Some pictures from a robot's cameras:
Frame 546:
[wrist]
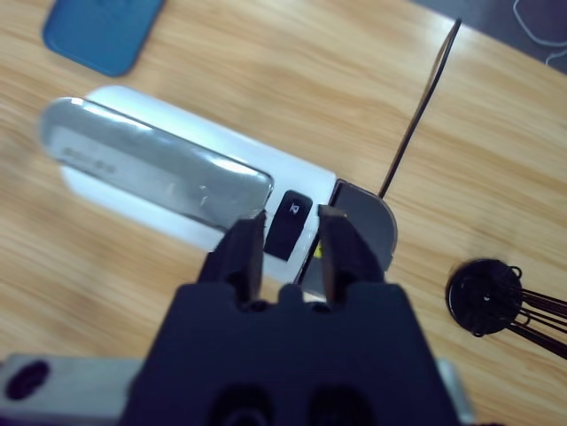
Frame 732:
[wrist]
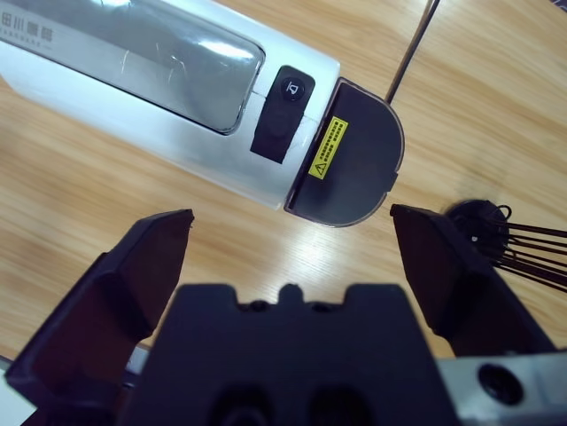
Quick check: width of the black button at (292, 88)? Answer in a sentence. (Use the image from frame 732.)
A grasp on the black button at (292, 88) requires a jaw opening of about 12 mm.
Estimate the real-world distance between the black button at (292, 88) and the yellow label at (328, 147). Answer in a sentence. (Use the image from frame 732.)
A string stretched from the black button at (292, 88) to the yellow label at (328, 147) would measure 65 mm.
